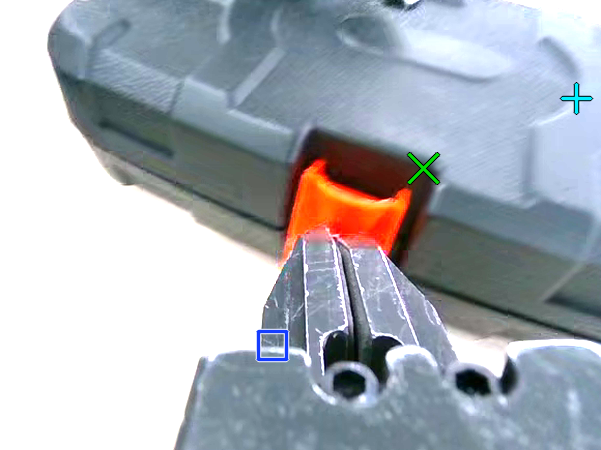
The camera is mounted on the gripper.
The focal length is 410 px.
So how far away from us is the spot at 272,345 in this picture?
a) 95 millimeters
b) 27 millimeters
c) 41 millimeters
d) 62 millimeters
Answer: d
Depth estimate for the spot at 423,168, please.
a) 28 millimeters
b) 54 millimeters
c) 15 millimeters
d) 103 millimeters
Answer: d
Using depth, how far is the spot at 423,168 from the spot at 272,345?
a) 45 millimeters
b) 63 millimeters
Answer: b
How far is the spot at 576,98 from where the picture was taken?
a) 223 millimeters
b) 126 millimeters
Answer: b
